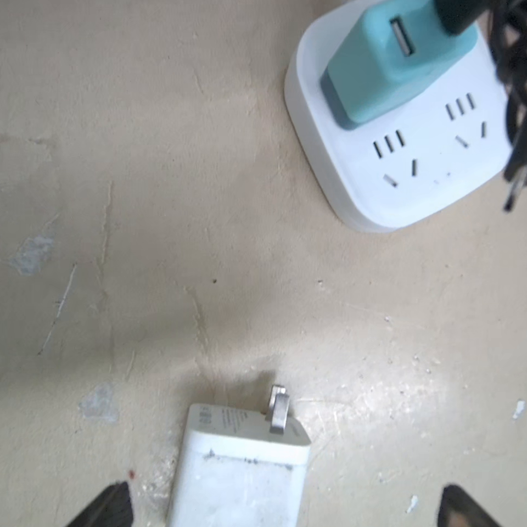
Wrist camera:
TCP correction for the plug @ (399, 49): 39 millimetres right and 89 millimetres up
TCP approach offset of the plug @ (399, 49): 74 millimetres
